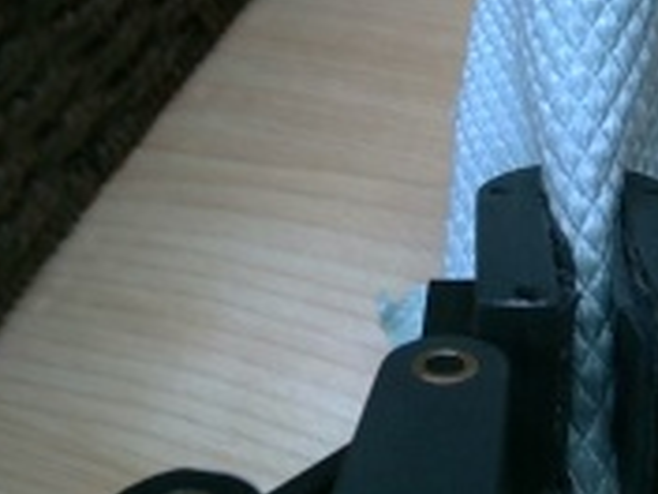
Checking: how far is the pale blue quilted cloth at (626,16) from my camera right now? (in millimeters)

About 88 millimeters

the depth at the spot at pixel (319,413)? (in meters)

About 0.176 meters

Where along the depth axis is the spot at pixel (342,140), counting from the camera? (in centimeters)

About 21.3 centimeters

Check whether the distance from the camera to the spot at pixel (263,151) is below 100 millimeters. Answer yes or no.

No

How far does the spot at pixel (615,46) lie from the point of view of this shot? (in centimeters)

About 8.9 centimeters

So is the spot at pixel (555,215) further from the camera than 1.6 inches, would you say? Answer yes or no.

Yes

